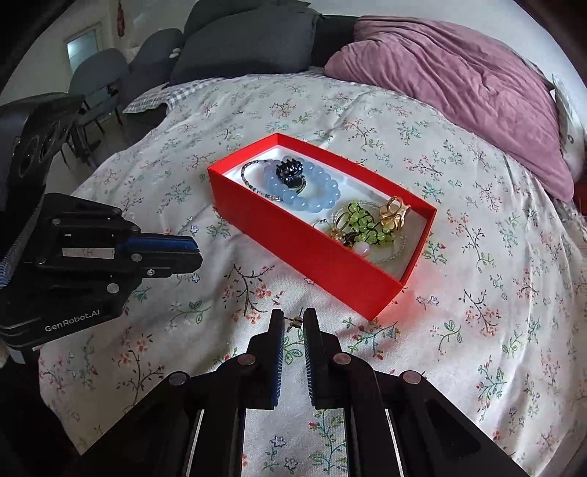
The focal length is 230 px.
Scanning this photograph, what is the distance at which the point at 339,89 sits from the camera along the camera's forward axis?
358mm

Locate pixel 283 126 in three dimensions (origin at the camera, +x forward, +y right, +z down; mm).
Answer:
(326, -18, -217)

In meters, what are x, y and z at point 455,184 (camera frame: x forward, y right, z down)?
(0.247, 0.226, -0.104)

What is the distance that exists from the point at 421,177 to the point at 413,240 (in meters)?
0.155

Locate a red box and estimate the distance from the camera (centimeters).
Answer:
(312, 252), 15.3 centimeters

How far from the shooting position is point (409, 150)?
10.79 inches

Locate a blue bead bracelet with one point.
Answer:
[312, 187]

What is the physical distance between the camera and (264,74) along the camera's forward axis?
593 mm

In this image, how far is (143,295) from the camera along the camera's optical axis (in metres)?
0.166

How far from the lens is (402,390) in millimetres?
60

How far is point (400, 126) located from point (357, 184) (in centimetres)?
20.8

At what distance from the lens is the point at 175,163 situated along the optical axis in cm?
28.0

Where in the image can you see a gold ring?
(394,212)

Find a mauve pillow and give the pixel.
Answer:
[458,84]

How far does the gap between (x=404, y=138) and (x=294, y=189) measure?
0.751 feet

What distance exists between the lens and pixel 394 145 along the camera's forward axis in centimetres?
27.9

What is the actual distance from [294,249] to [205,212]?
11.1 centimetres

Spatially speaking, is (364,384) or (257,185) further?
(257,185)

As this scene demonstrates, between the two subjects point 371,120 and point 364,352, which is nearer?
point 364,352

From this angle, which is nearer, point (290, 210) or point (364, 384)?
point (364, 384)

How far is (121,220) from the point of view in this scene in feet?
0.411
